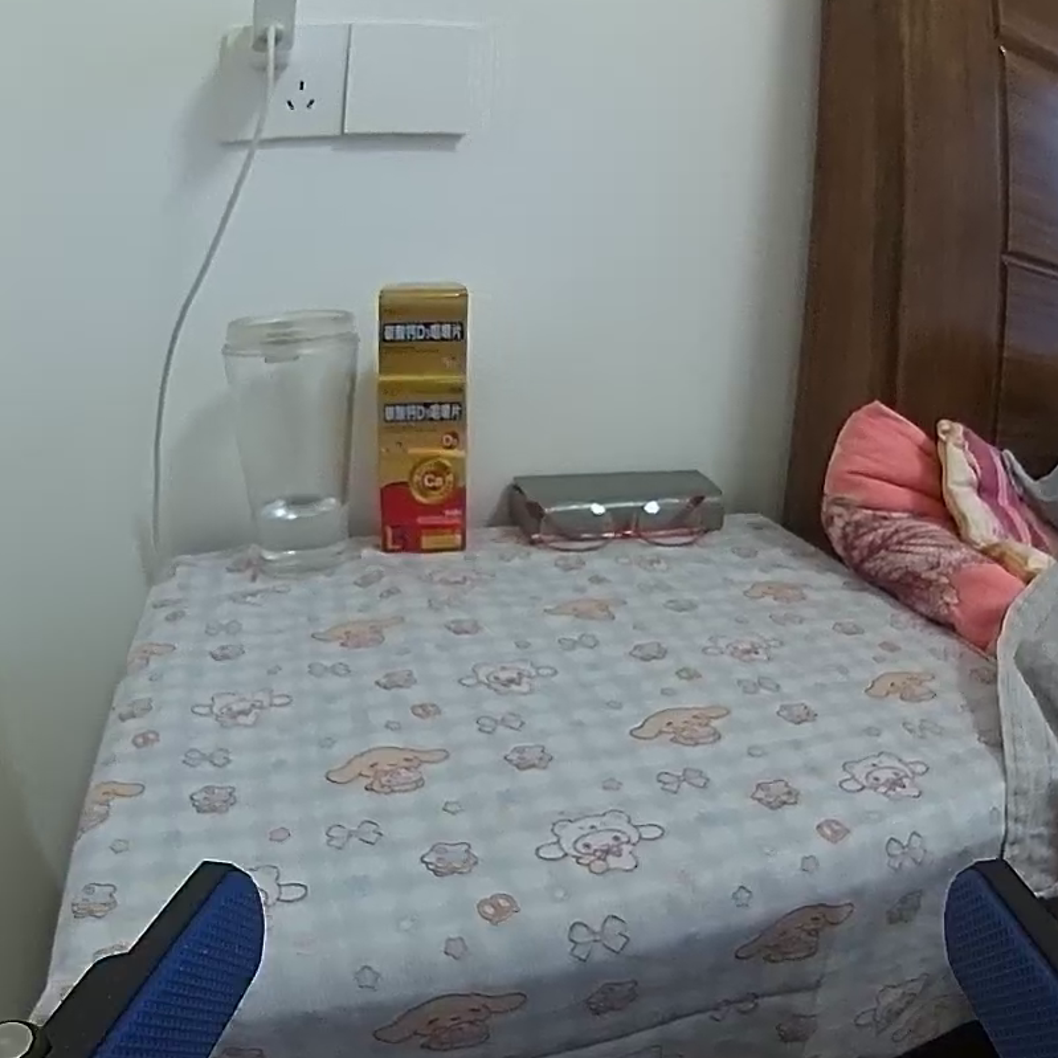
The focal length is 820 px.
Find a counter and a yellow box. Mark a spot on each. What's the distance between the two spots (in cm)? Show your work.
Counter: pixel (542, 754), depth ≈ 33.5 cm
Yellow box: pixel (425, 423), depth ≈ 50.5 cm
Gap across the image ≈ 20.2 cm
Depth gap = 50.5 − 33.5 = 17.0 cm
Total distance = √(gap across the image² + depth gap²) = √(20.2² + 17.0²) = 26.4 cm
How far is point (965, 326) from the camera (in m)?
0.56
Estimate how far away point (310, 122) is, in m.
0.45
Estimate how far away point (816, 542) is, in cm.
63.3
